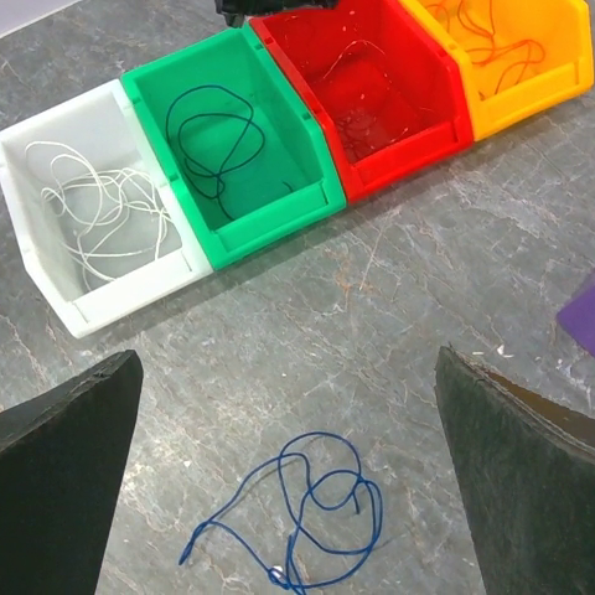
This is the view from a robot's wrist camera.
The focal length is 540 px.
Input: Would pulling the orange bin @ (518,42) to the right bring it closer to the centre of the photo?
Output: no
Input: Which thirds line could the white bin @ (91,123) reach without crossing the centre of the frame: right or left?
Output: left
